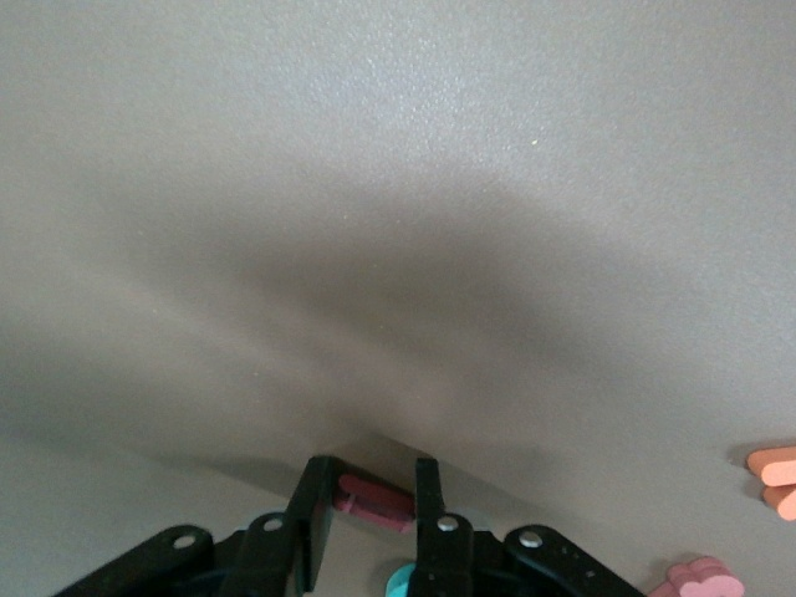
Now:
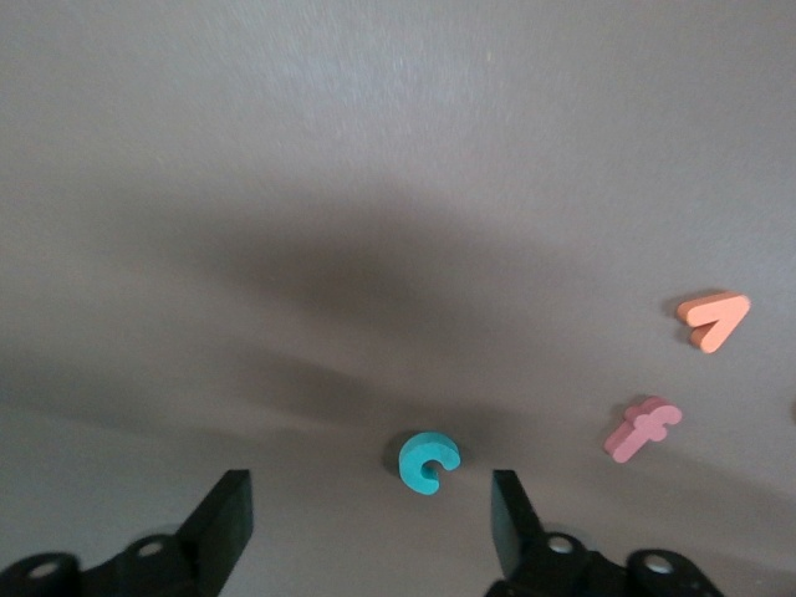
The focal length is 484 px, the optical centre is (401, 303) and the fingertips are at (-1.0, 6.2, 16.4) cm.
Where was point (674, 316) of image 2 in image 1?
[744, 466]
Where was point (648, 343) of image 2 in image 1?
[708, 493]
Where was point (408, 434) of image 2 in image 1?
[399, 563]
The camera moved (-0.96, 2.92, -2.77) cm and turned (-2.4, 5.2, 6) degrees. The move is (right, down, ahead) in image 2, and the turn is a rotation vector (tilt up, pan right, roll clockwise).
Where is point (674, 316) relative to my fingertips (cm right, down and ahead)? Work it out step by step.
Same point in image 1: (744, 466)
Lens distortion: small
With the camera's turn undone = (744, 466) rotated by (2.4, -5.2, -6) degrees = (691, 403)
Shift in y = 403 - 316 = 87 px
Pixels from centre = 403 - 303 = 100 px
Depth = (focal length * move down - pixels from centre * move ahead) / shift = (484 * 2.92 - 100 * (-2.77)) / 87 = (1413.28 - (-277)) / 87 = 1690.28 / 87 = 19.4 cm
Right of the camera ~ 11.1 cm
Down from the camera ~ 0.5 cm
From the fingertips = (right, down, depth) - fingertips = (11.1, 0.5, 19.4) - (-1.0, 6.2, 16.4) = (12.1, -5.7, 3.0) cm
Would the fingertips close on that exact spot? no
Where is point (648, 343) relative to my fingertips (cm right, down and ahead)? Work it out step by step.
Same point in image 1: (708, 493)
Lens distortion: small
With the camera's turn undone = (708, 493) rotated by (2.4, -5.2, -6) degrees = (662, 432)
Shift in y = 432 - 343 = 89 px
Pixels from centre = 432 - 303 = 129 px
Depth = (focal length * move down - pixels from centre * move ahead) / shift = (484 * 2.92 - 129 * (-2.77)) / 89 = (1413.28 - (-357.33)) / 89 = 1770.61 / 89 = 19.9 cm
Right of the camera = (x - centre x) * depth / focal length = (648 - 401) * 19.9 / 484 = 10.2 cm
Down from the camera = (y - centre y) * depth / focal length = (343 - 303) * 19.9 / 484 = 1.6 cm
From the fingertips = (right, down, depth) - fingertips = (10.2, 1.6, 19.9) - (-1.0, 6.2, 16.4) = (11.2, -4.6, 3.5) cm
Would the fingertips close on that exact spot? no
